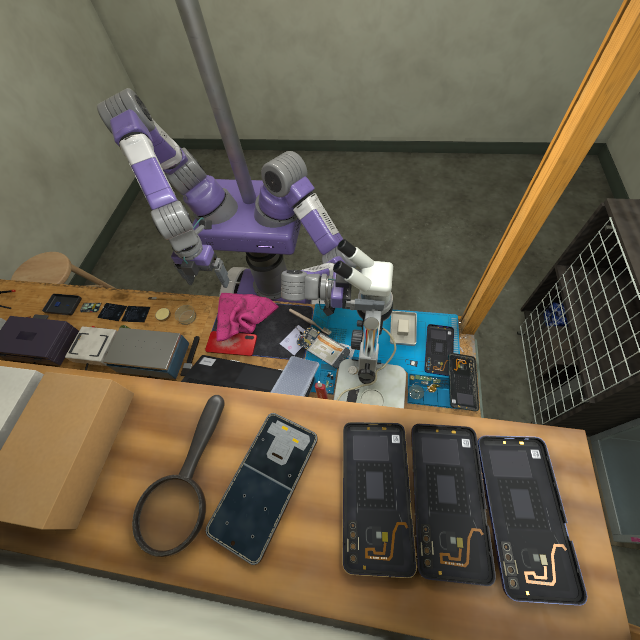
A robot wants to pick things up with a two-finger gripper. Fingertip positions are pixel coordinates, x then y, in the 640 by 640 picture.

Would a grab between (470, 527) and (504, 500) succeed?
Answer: No

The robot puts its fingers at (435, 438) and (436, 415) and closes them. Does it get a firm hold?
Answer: Yes

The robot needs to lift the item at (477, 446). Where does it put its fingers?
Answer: [[455, 565], [458, 596]]

